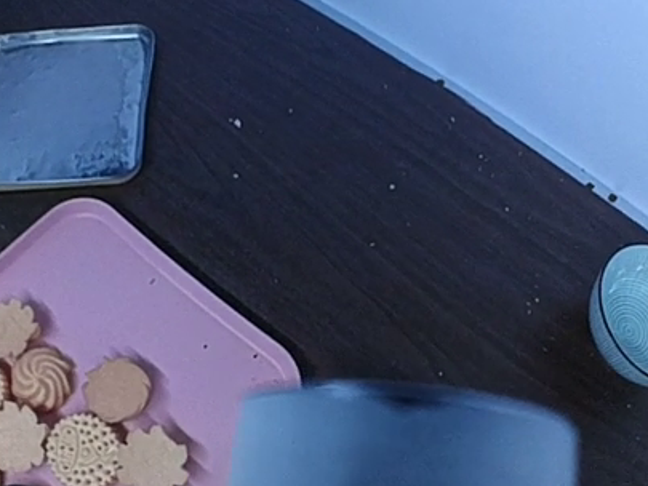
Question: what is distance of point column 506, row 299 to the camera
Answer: 386mm

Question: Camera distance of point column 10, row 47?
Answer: 450mm

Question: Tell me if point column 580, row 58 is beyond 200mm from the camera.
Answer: yes

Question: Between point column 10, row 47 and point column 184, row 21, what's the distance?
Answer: 181mm

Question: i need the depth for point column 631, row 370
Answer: 307mm

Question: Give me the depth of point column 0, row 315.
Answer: 312mm

